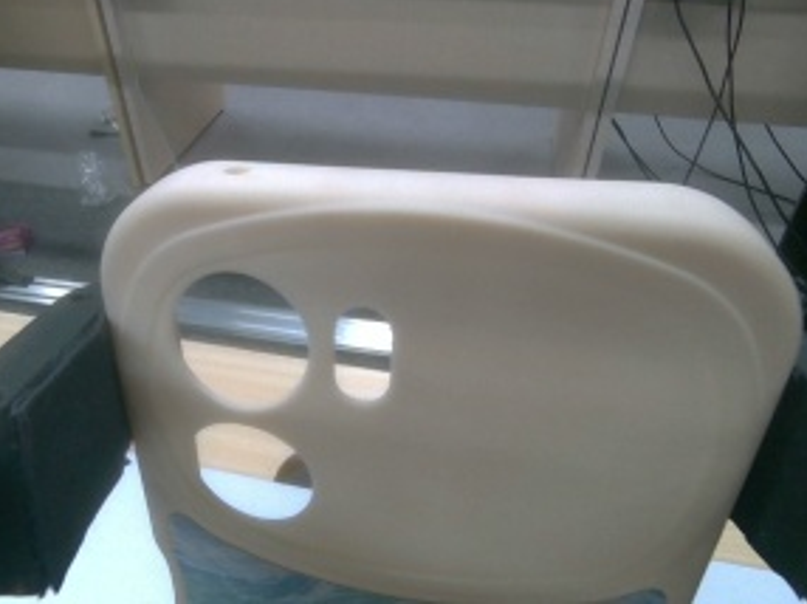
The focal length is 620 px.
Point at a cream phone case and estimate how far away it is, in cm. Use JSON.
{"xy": [472, 351], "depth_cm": 7.1}
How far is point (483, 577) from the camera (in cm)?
8.3
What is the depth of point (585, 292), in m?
0.067
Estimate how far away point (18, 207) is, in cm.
171.1
